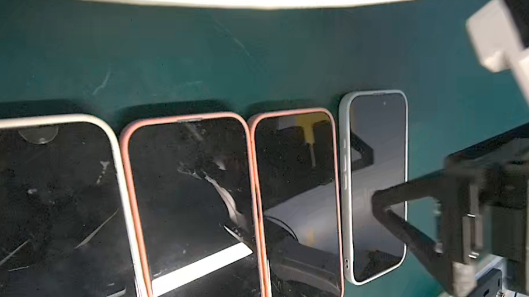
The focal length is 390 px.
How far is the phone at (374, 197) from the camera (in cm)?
31.9
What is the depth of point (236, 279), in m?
0.26
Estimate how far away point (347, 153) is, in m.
0.31
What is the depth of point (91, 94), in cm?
19.1
